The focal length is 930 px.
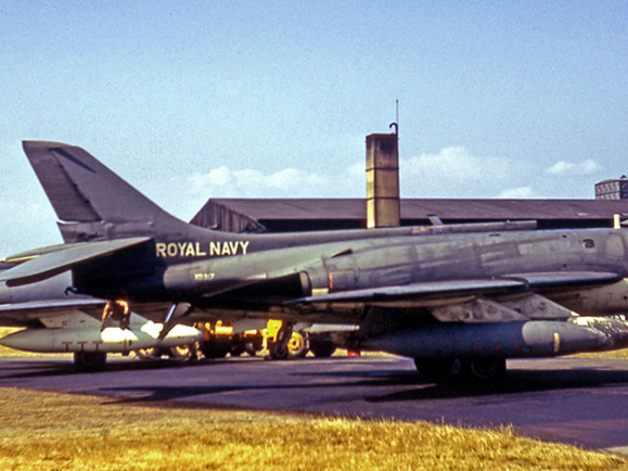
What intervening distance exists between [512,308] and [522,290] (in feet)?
1.50

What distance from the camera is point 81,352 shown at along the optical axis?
29.4m

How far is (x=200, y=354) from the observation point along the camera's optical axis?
38.7 m

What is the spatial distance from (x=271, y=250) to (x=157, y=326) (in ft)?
36.2

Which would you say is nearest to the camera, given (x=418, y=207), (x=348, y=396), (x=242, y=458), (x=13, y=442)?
(x=242, y=458)

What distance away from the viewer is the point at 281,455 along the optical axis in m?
10.5

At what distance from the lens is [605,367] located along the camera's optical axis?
1002 inches

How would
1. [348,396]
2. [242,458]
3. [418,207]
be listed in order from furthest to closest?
[418,207], [348,396], [242,458]

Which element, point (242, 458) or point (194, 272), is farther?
point (194, 272)

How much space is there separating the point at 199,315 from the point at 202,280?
2.18m

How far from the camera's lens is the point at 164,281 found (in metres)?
19.6

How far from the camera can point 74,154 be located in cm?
2001

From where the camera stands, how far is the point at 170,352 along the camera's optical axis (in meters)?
36.8

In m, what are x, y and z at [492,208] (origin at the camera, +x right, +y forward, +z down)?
(13.19, 68.78, -1.96)

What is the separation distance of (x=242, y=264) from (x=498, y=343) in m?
5.55

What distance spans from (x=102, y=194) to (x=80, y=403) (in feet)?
14.7

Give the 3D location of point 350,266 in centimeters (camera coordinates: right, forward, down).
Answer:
(78, 1969, 65)

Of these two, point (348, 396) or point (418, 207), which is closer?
point (348, 396)

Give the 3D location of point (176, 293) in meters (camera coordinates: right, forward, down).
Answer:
(-2.91, 19.62, 1.23)

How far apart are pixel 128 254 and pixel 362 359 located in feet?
58.8

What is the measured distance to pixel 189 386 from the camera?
21.8m

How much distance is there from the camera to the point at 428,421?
13.6 m
